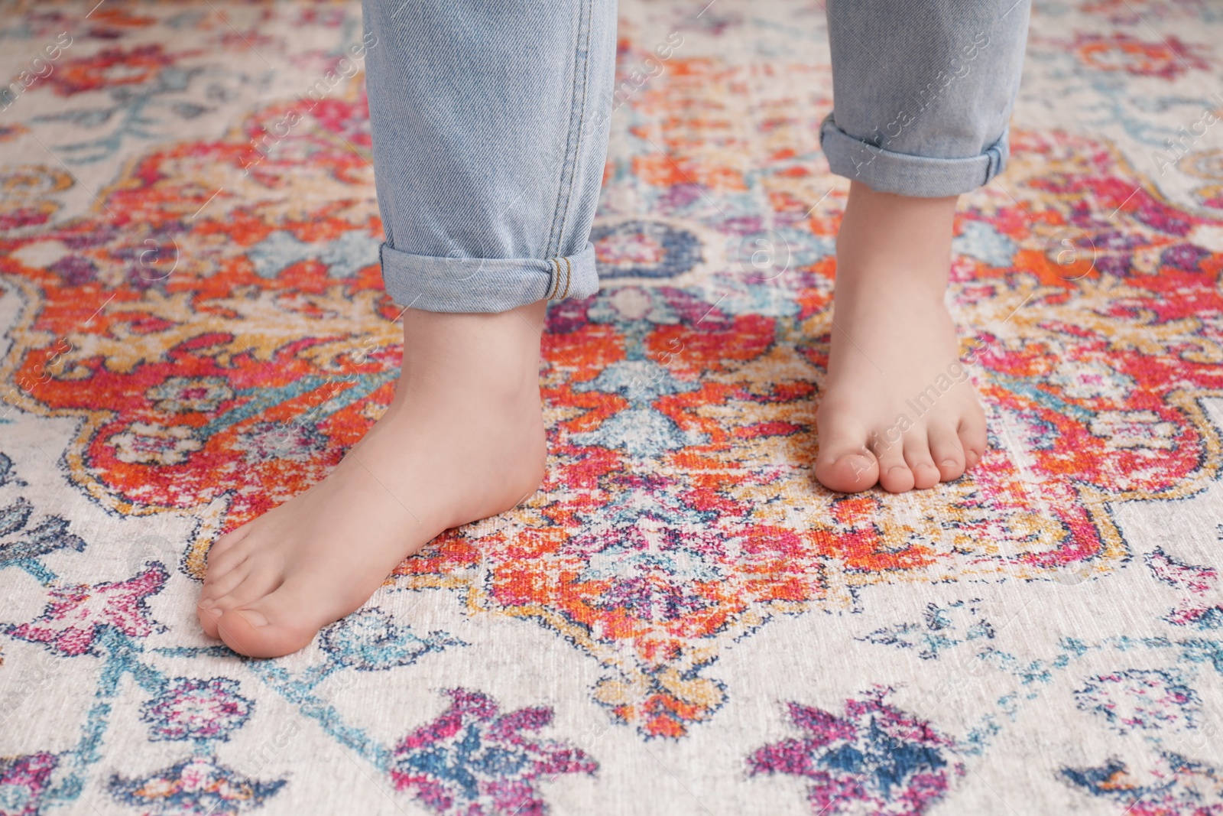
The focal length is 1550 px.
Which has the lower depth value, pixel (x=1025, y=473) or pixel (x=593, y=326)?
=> Pixel (x=1025, y=473).
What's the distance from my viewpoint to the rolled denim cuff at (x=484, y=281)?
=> Approximately 871 mm.
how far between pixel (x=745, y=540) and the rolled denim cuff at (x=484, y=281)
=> About 226 mm, straight-line.
